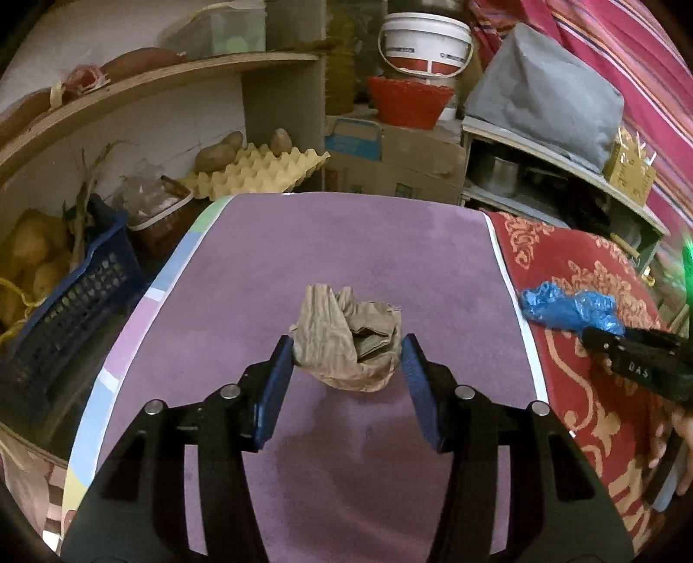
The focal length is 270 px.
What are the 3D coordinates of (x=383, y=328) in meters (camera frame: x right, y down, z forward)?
(0.017, 0.026, 0.126)

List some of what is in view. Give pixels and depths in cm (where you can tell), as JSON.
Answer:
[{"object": "dark blue crate", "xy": [65, 295]}, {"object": "crumpled brown paper wad", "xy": [347, 338], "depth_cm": 10.9}, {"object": "blue bag", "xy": [568, 308], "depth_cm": 17.7}, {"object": "purple cloth", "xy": [347, 243], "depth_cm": 27.4}, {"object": "cardboard box", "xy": [390, 160], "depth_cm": 59.5}]

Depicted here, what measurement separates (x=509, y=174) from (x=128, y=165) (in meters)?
0.986

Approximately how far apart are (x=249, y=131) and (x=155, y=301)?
0.660m

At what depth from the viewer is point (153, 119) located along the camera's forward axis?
1.304ft

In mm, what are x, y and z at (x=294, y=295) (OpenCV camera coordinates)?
(-45, 17, 225)

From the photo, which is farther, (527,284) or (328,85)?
(328,85)

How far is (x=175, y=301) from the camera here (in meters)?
0.215

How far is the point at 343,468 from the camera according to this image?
0.128 meters

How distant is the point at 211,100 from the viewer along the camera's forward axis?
52.2 centimetres

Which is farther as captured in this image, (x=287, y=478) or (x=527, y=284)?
(x=527, y=284)

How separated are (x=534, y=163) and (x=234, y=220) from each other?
86.1cm

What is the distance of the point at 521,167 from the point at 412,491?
2.824 ft

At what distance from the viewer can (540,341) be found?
0.187 meters

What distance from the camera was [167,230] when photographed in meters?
0.355

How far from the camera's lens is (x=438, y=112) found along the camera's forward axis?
1.891 feet

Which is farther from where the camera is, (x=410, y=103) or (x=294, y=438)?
(x=410, y=103)

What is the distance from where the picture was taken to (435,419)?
0.066 meters
